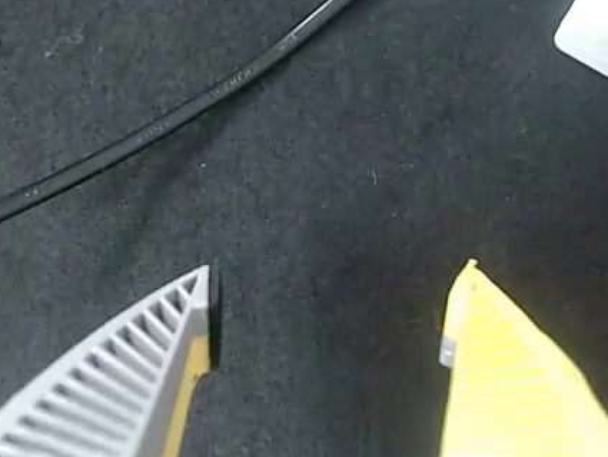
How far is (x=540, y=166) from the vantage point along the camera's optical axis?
168 mm

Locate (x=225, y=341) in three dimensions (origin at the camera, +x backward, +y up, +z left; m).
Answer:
(-0.167, -0.029, 0.020)

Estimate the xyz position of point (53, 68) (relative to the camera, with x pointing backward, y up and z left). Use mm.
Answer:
(-183, 47, 73)

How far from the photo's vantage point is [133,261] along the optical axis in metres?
0.17

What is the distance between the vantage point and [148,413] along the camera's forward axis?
0.09 m

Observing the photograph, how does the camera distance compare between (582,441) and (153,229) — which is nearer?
(582,441)

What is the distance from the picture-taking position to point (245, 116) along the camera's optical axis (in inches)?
6.92

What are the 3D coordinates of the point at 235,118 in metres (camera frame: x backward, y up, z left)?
(-0.176, 0.030, 0.019)

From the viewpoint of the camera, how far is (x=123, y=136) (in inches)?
7.00

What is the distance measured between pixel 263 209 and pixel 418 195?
0.04 m

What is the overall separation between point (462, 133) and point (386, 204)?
0.087 ft

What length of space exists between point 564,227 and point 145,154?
0.11 metres

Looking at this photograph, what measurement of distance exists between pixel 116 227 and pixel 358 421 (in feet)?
0.26

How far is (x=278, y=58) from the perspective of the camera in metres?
0.18

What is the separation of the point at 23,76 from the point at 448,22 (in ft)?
0.40

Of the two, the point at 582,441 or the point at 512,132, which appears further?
the point at 512,132

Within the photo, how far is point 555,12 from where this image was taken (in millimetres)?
173

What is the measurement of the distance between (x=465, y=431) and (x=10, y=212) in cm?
10.7

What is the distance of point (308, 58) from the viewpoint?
17.7 cm

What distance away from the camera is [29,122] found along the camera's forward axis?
181 mm

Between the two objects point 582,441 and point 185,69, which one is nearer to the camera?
point 582,441
